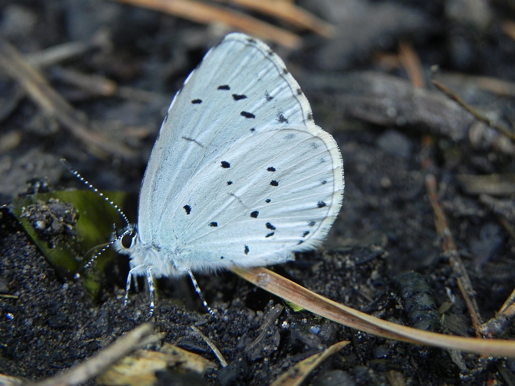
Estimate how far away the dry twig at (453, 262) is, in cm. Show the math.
Edges: (426, 174), (480, 334)
Physical size ~ 1.2 cm
Size in pixels = sqrt((480 - 426)**2 + (334 - 174)**2) = 169 px
Focal length ~ 1410 px
Depth = focal length * physical size / size in pixels = 1410 * 1.2 / 169 = 10.0 cm
